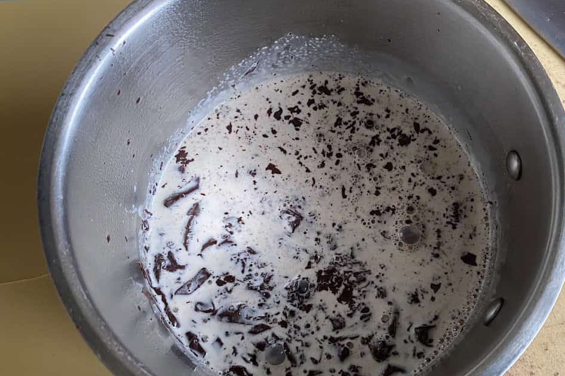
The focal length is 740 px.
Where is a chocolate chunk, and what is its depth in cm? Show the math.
Pixel: (190, 223)
Endpoints: (185, 249), (196, 203)
Span in pixels = √((196 − 185)² + (249 − 203)²) = 47 px
True span ≈ 1.9 cm
Depth = focal length × true span / span in pixels = 740 × 1.9 / 47 = 29.9 cm
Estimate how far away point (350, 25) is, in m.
0.29
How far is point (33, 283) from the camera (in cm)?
28.7
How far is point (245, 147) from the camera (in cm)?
31.0
